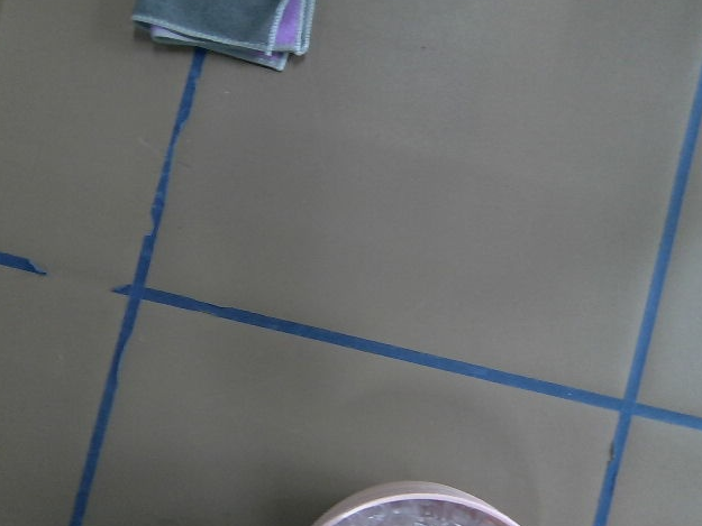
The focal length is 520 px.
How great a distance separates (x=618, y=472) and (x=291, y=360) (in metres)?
0.274

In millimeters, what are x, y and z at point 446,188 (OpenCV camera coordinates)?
(77, -59, 417)

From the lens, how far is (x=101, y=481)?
41.1 cm

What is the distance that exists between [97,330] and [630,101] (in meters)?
0.466

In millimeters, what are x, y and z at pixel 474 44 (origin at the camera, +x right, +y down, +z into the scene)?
(100, -177, 419)

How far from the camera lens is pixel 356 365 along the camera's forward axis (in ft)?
1.356

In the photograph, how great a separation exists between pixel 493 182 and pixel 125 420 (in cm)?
35.0

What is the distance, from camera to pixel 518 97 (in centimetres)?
41.8

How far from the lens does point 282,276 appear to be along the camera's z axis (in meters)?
0.415

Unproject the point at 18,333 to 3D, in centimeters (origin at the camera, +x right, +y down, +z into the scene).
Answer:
(-26.6, 5.7, 41.3)

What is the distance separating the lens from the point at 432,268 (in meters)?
0.415

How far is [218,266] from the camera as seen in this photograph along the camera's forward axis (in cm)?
41.5

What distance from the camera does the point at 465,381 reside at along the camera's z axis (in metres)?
0.413

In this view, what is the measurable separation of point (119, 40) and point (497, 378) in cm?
40.8

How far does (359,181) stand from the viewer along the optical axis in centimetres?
41.7

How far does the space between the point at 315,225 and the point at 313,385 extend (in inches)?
5.01

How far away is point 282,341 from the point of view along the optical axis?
1.358 ft

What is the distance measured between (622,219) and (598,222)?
0.020 metres
